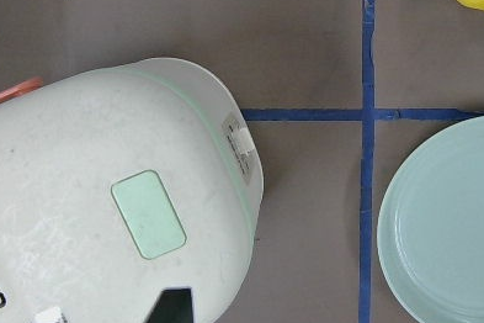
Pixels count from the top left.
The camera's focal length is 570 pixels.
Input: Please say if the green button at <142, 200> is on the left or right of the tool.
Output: left
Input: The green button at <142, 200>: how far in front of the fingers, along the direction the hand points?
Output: 0.14 metres
